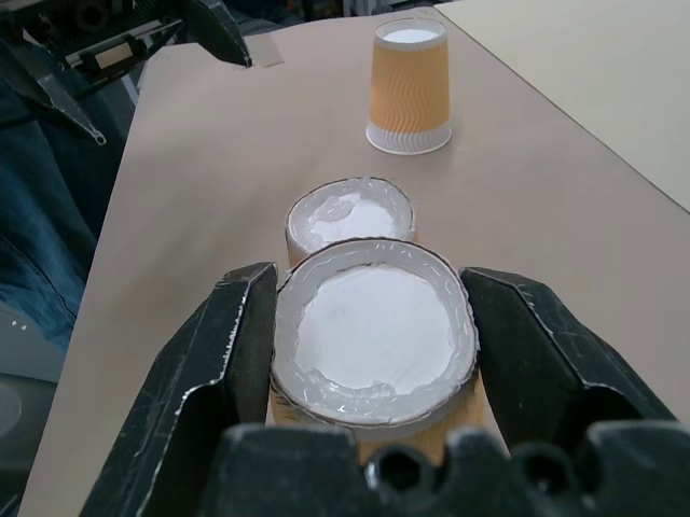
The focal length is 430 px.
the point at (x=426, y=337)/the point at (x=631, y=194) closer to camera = the point at (x=426, y=337)
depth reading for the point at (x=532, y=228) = 11.0 inches
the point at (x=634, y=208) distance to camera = 11.2 inches
